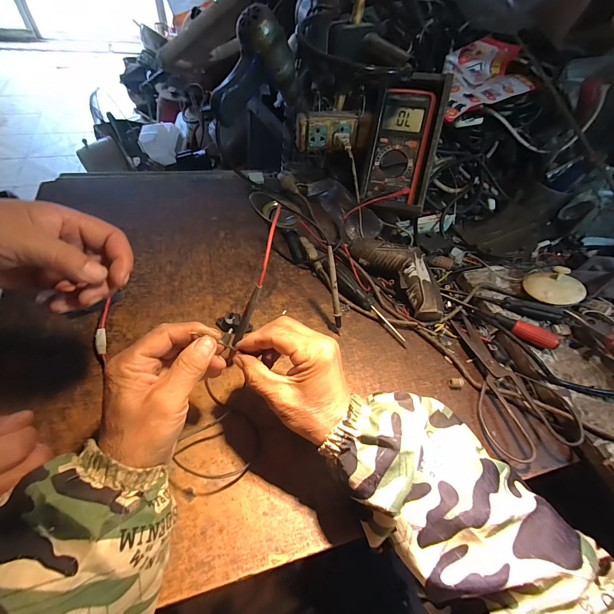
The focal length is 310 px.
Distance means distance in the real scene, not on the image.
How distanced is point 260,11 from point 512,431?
2.081ft

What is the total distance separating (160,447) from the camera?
0.225 metres

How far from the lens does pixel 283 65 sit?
0.457 metres

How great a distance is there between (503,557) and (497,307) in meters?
0.327

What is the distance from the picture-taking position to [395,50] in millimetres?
421

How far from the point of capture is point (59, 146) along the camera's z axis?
1890 millimetres

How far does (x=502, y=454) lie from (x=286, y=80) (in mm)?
599

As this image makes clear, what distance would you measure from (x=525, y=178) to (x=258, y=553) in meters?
0.757

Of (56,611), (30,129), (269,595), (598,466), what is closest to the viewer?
(56,611)

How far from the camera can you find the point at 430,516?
250 millimetres

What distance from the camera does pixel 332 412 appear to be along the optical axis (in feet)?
0.865

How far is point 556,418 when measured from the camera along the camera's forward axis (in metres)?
0.399

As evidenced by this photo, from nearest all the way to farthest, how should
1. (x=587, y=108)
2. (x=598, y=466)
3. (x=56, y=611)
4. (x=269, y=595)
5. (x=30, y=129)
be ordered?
(x=56, y=611) → (x=598, y=466) → (x=269, y=595) → (x=587, y=108) → (x=30, y=129)

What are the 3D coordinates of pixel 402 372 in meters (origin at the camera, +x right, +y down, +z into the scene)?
(0.128, 0.088, 0.414)

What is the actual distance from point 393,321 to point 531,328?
0.614ft

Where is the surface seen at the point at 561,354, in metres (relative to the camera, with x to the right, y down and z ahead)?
(0.359, 0.068, 0.437)

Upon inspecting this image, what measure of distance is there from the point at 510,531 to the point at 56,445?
42.1cm

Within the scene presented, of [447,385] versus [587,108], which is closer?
[447,385]

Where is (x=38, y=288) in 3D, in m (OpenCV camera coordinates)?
(-0.239, -0.016, 0.275)

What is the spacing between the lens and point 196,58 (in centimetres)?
140.9

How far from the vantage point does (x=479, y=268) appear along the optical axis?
0.521 meters

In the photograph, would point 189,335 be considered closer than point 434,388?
Yes

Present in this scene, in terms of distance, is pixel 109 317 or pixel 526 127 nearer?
pixel 109 317
